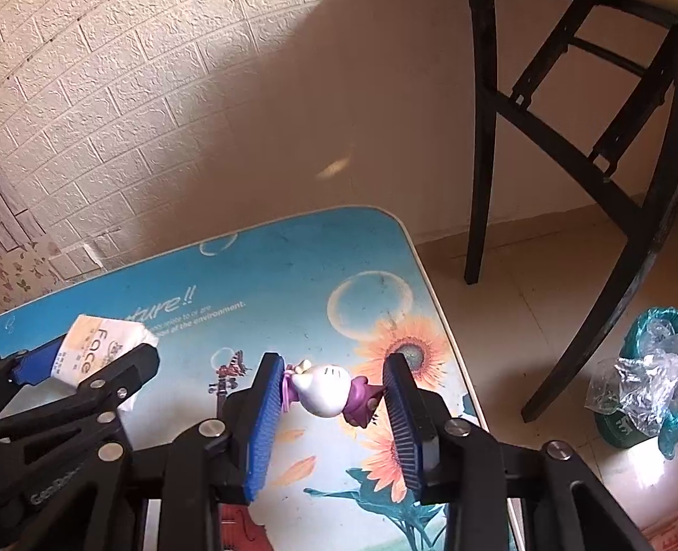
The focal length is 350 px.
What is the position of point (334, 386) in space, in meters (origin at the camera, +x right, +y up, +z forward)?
(-0.001, -0.036, 0.108)

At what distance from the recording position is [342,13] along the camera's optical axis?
0.469m

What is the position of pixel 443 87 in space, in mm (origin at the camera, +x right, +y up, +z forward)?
(206, 366, 585)

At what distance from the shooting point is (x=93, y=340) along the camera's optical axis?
153 mm

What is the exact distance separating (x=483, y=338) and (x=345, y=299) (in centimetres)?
67.5

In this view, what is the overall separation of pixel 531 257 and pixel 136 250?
106.9 centimetres

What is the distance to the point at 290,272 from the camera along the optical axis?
0.230 m

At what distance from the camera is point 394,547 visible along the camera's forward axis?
0.108 meters

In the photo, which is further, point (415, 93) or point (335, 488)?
point (415, 93)

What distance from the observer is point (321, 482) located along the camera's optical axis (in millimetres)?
134

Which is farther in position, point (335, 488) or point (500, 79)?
point (500, 79)

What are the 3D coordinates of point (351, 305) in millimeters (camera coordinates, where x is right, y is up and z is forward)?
(7, -18, 201)

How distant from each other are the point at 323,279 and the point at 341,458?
4.46 inches

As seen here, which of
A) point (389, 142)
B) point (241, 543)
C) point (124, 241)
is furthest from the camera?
point (124, 241)

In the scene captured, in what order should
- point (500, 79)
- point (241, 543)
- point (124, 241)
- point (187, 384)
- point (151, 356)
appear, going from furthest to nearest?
point (124, 241) > point (500, 79) > point (187, 384) > point (151, 356) > point (241, 543)

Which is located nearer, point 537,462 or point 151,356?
point 537,462

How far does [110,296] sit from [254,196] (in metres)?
0.505

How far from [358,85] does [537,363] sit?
0.708 metres

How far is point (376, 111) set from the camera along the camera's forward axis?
615 millimetres

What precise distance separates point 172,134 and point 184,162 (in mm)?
68

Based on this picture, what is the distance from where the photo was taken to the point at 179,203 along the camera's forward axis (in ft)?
2.310

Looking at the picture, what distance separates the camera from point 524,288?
82.9 centimetres

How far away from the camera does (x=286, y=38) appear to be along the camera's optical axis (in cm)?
49.2
